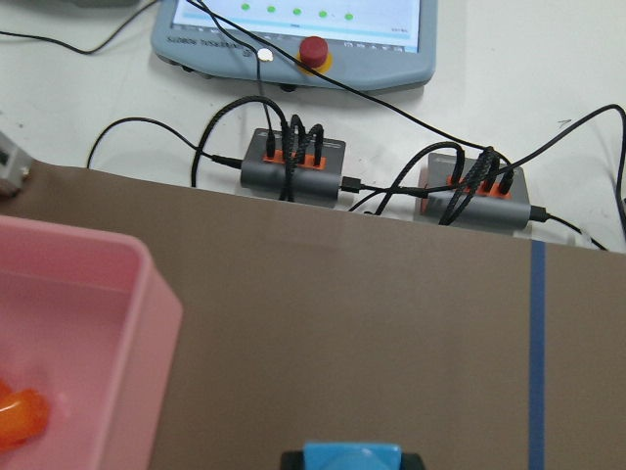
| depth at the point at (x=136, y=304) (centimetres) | 20.1 |
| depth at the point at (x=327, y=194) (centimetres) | 41.9 |
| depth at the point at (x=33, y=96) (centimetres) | 48.3 |
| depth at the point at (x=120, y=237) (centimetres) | 21.2 |
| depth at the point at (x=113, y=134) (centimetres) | 46.8 |
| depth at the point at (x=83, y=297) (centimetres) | 30.2 |
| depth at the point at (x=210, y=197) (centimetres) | 32.9 |
